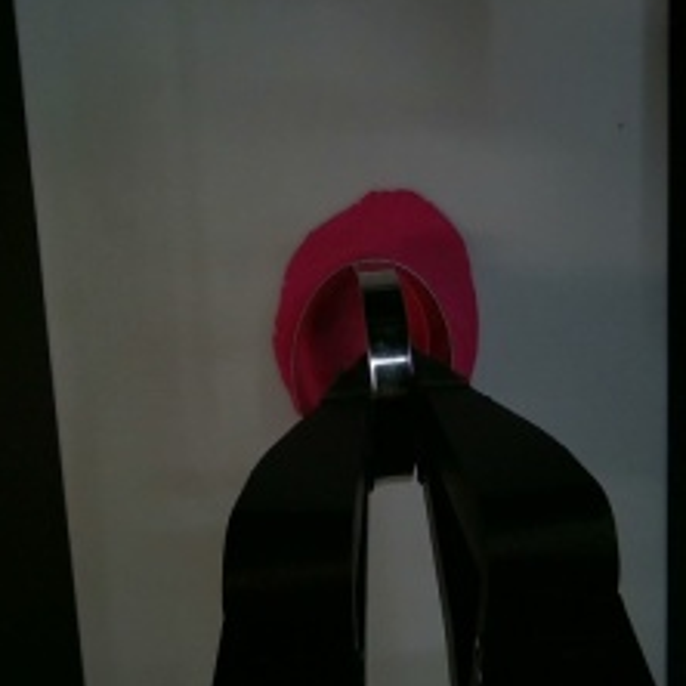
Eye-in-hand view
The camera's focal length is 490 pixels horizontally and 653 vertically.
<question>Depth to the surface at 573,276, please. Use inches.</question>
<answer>About 8.3 in.</answer>
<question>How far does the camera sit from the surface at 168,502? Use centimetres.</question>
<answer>About 21.1 cm.</answer>
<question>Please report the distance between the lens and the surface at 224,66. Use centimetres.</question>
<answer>About 19.8 cm.</answer>
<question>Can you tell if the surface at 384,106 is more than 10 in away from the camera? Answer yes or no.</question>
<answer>No.</answer>
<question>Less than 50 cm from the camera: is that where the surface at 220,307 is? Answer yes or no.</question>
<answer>Yes.</answer>
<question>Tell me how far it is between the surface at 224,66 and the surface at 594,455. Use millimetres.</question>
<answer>About 207 mm.</answer>
